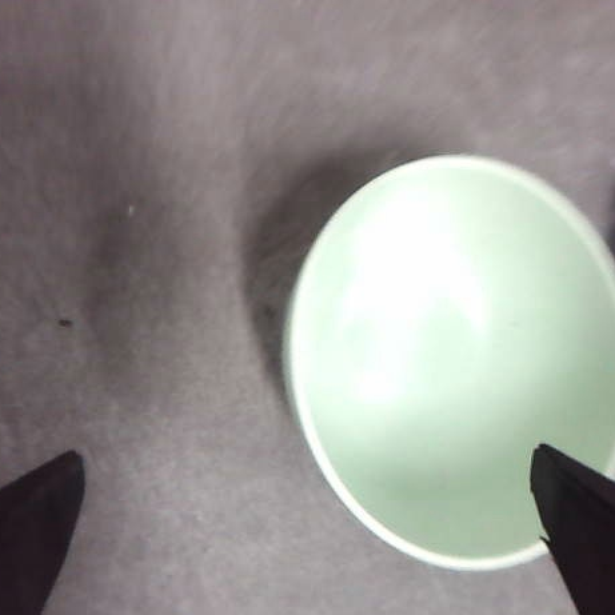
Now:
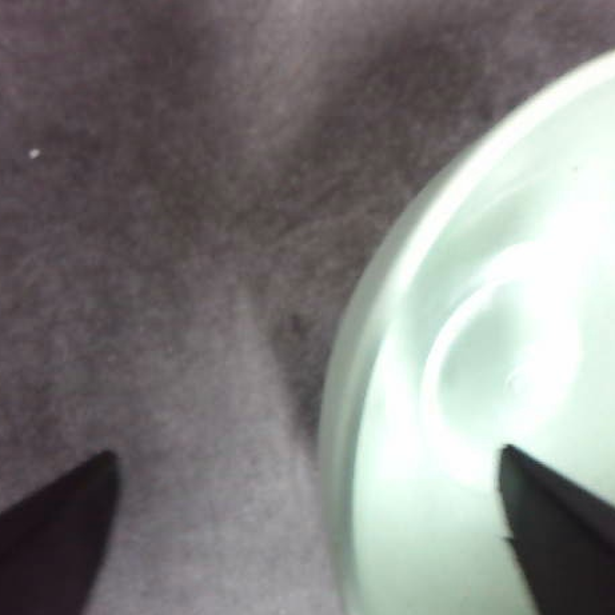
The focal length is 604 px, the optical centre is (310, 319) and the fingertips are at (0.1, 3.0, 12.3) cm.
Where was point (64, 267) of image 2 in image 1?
[142, 269]
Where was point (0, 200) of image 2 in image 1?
[111, 232]
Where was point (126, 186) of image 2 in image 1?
[177, 230]
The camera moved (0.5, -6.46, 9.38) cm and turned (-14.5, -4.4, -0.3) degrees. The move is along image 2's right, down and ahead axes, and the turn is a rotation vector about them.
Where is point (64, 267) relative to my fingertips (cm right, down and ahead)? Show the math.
Same point in image 1: (142, 269)
Lens distortion: small
Corrected for the turn = (142, 269) rotated by (14.5, 4.4, 0.3) degrees = (184, 110)
Parallax in y = 110 - 267 = -157 px
Pixels from centre = 110 - 319 = -209 px
Depth = (focal length * move down - pixels from centre * move ahead) / parallax = (604 * (-6.46) - (-209) * 9.38) / (-157) = (-3901.84 - (-1960.42)) / (-157) = -1941.42 / (-157) = 12.4 cm
Right of the camera = (x - centre x) * depth / focal length = (64 - 310) * 12.4 / 604 = -5.1 cm
Down from the camera = (y - centre y) * depth / focal length = (267 - 319) * 12.4 / 604 = -1.1 cm
From the fingertips = (right, down, depth) - fingertips = (-5.1, -1.1, 12.4) - (0.1, 3.0, 12.3) = (-5.2, -4.1, 0.1) cm
Between the fingers? no
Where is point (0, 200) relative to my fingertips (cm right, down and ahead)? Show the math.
Same point in image 1: (111, 232)
Lens distortion: small
Corrected for the turn = (111, 232) rotated by (14.5, 4.4, 0.3) degrees = (150, 69)
Parallax in x = 150 - 0 = 150 px
Pixels from centre = 150 - 310 = -160 px
Depth = (focal length * move right - pixels from centre * move ahead) / parallax = (604 * 0.5 - (-160) * 9.38) / 150 = (302 - (-1500.8)) / 150 = 1802.8 / 150 = 12.0 cm
Right of the camera = (x - centre x) * depth / focal length = (0 - 310) * 12.0 / 604 = -6.2 cm
Down from the camera = (y - centre y) * depth / focal length = (200 - 319) * 12.0 / 604 = -2.4 cm
From the fingertips = (right, down, depth) - fingertips = (-6.2, -2.4, 12.0) - (0.1, 3.0, 12.3) = (-6.3, -5.4, -0.3) cm
Between the fingers? no
